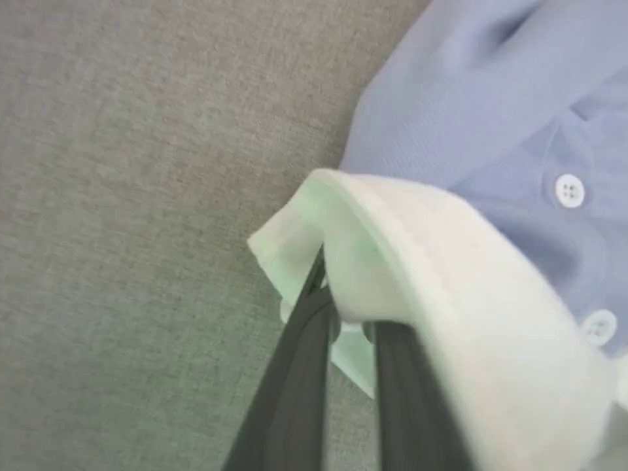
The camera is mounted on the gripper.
Depth of pixel column 269, row 190 from the viewer? Roughly is fine. Tell me briefly.
=> Its depth is about 12 centimetres.
In the actual world, pixel column 208, row 142 is how far from pixel column 269, row 190? Roughly is fine. Tell me briefly.
=> The distance is about 3 centimetres.
Camera distance of pixel column 571, row 198? Roughly is fine. Tell me briefly.
=> That's 12 centimetres.
